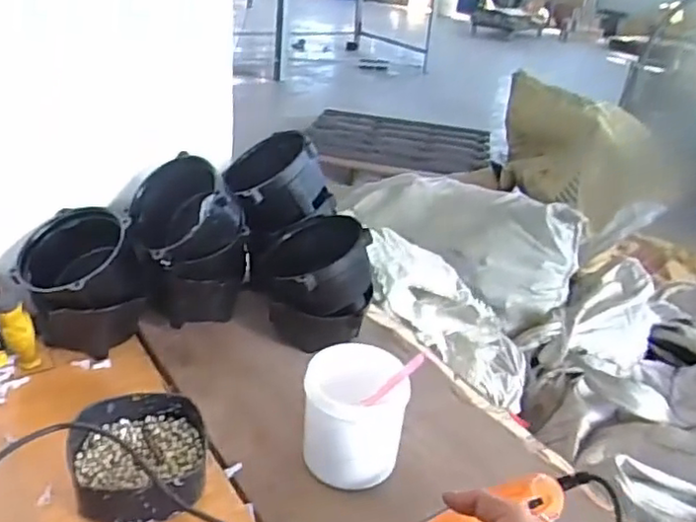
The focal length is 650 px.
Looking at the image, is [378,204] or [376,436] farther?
[378,204]

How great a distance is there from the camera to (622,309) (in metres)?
1.787

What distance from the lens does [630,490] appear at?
1297 millimetres

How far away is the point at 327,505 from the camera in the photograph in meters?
0.601

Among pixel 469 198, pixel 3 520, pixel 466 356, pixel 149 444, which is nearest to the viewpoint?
pixel 3 520

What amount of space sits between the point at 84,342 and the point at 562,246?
1320 millimetres

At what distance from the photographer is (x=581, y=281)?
81.20 inches

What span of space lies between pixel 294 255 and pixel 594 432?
1066mm

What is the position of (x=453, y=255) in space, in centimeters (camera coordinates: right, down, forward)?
(28.0, -1.5, 174.5)

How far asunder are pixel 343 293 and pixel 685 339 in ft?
5.398

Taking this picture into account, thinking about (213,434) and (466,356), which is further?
(466,356)

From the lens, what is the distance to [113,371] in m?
0.735

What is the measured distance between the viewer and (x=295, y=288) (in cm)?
78.8

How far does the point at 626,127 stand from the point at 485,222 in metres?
0.610

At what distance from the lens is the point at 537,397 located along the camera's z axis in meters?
1.788

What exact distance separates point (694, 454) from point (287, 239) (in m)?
1.107

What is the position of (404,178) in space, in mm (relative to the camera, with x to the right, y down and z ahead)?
(175, -258, 2049)

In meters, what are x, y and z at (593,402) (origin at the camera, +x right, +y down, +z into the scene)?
(0.631, 0.363, 1.689)

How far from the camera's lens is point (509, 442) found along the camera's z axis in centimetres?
70.0

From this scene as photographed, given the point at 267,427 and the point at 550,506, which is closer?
the point at 550,506

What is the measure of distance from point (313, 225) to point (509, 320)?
3.628 feet

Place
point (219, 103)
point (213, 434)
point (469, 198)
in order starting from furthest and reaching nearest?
1. point (469, 198)
2. point (219, 103)
3. point (213, 434)

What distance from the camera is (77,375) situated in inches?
28.43
